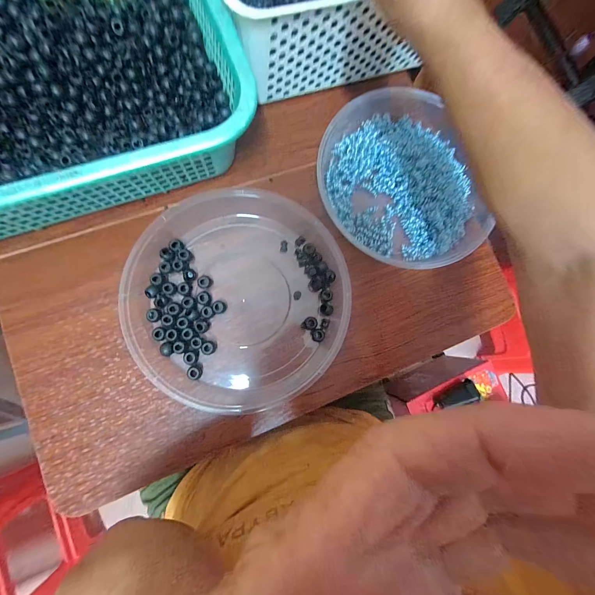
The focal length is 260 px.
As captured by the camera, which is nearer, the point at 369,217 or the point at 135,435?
the point at 135,435

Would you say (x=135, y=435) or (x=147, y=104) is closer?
(x=135, y=435)

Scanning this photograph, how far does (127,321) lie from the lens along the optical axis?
262 millimetres

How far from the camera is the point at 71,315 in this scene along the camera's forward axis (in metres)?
0.289

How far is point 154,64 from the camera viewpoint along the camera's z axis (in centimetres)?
30.7

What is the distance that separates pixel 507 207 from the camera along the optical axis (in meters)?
0.185

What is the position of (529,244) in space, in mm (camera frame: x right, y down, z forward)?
(158, -36, 180)

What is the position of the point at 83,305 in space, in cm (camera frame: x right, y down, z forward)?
(-23.9, 0.8, 29.4)

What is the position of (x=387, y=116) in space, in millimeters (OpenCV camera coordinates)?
(120, -241, 351)

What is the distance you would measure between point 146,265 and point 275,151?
0.220 metres

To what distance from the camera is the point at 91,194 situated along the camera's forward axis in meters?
0.263

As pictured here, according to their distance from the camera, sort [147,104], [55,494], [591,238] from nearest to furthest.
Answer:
[591,238], [55,494], [147,104]

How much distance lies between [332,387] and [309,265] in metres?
0.148

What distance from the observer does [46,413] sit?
27.3 centimetres

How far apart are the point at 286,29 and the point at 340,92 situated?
139 mm

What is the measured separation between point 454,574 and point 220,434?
0.261m

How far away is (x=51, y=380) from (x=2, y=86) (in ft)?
1.039

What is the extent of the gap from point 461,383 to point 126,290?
562mm

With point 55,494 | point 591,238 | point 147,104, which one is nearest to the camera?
point 591,238

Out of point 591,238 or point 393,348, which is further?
point 393,348

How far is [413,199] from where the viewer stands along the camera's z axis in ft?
1.083

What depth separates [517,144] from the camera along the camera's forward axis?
17.0 centimetres

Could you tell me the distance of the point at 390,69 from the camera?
1.204 ft
